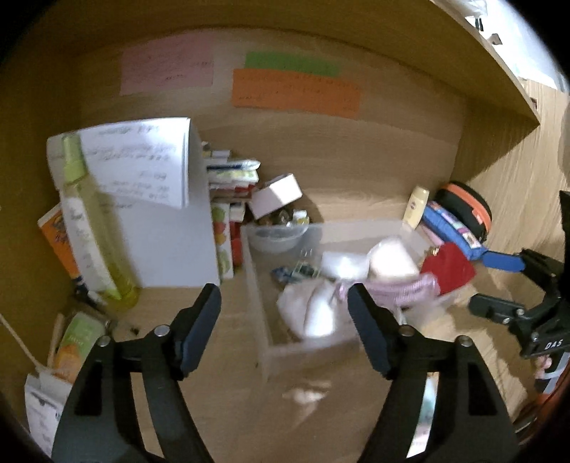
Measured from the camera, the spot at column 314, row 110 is 302 mm away.
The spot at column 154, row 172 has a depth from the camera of 144 mm.
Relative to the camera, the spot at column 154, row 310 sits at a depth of 225 mm.
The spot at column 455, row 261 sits 212 mm from the camera.
